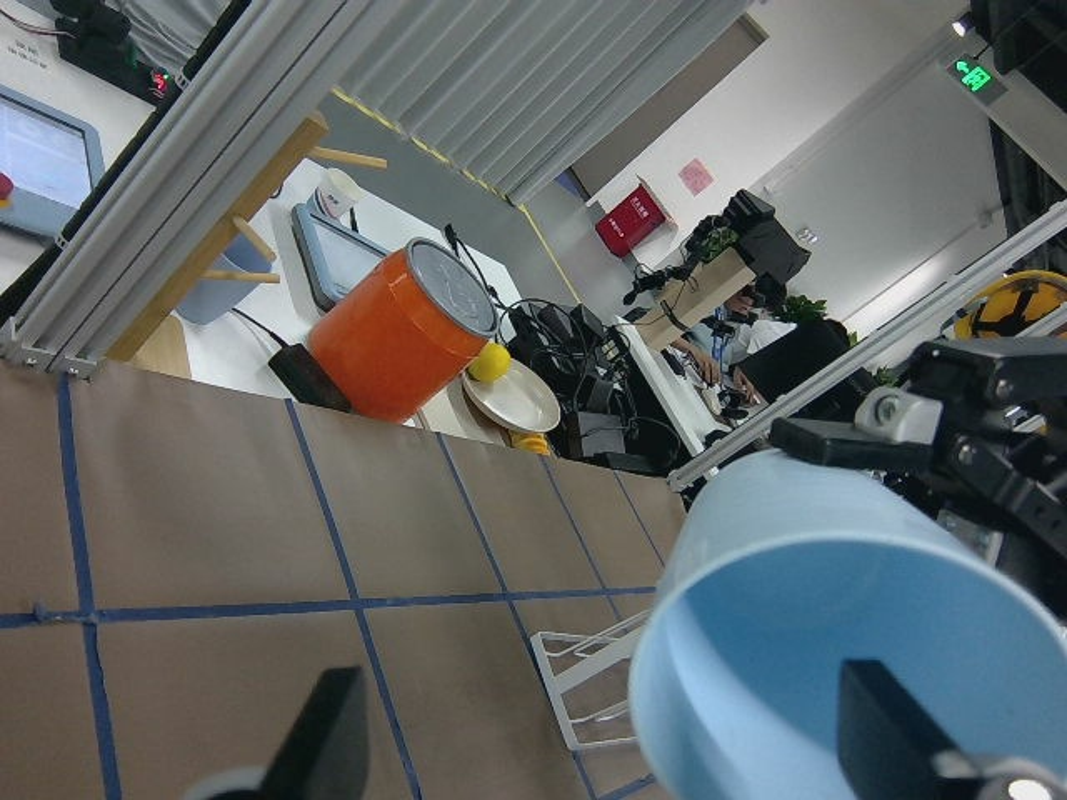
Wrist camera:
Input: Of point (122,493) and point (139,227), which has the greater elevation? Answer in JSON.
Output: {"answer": "point (139,227)"}
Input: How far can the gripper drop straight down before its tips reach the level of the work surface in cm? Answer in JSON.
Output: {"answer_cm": 41.5}
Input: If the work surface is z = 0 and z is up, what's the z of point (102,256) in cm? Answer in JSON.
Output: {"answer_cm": 13.0}
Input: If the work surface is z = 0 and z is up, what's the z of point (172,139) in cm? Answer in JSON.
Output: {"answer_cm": 23.9}
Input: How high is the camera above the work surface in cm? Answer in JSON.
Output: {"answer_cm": 49.9}
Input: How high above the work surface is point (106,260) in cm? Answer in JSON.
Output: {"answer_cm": 12.7}
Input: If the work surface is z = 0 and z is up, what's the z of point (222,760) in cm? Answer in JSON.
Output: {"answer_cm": 0.0}
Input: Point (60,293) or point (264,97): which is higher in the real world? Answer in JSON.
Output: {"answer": "point (264,97)"}
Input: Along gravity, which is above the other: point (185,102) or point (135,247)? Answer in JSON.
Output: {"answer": "point (185,102)"}
